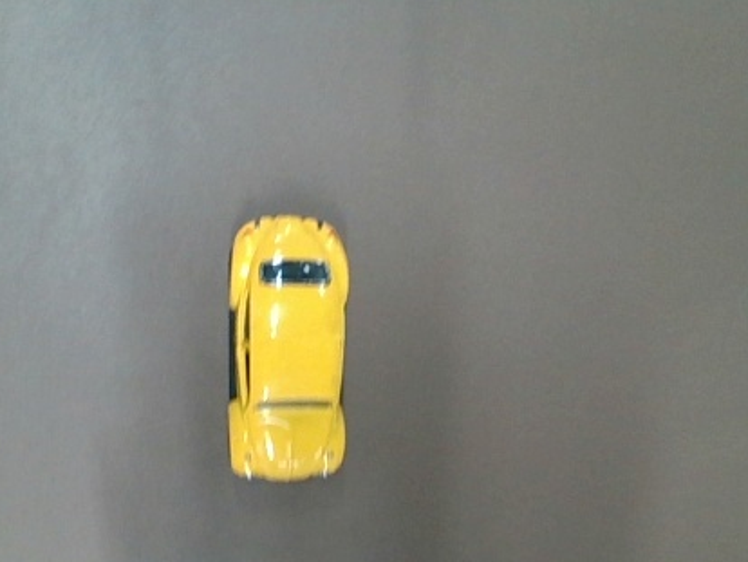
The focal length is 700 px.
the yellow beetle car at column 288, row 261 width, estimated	4 centimeters
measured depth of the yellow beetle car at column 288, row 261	26 centimeters
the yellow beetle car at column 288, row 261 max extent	10 centimeters
